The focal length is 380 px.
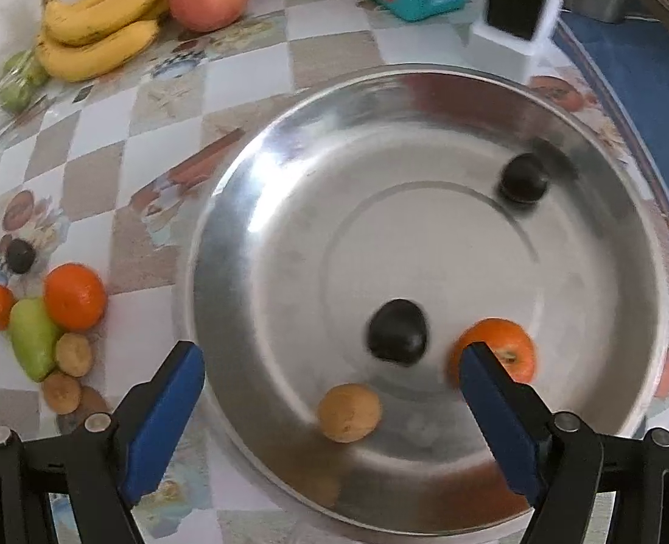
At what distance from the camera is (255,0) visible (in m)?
0.283

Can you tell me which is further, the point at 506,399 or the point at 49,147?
the point at 49,147

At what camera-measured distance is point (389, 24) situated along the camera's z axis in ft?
0.802

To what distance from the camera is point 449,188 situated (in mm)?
192

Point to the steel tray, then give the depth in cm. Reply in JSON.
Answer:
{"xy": [234, 254], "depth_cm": 18.0}

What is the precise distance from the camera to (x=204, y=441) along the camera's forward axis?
0.164 meters

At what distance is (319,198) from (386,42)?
143mm

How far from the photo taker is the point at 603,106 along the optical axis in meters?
0.197

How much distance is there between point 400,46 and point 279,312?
205 millimetres

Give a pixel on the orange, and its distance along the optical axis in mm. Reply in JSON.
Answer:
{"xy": [504, 345], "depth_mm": 135}

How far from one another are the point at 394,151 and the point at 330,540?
0.205m

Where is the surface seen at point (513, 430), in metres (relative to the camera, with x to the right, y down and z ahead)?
(0.041, 0.037, 0.074)

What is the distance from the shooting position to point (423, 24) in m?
0.242

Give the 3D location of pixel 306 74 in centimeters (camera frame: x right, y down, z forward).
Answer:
(-1.9, -13.6, 23.2)

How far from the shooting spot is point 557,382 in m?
0.150

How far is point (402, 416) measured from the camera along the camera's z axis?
15.8cm

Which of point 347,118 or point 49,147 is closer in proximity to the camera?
point 347,118

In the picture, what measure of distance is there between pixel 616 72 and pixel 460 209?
8.14 inches

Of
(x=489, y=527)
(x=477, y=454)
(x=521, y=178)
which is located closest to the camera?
(x=489, y=527)
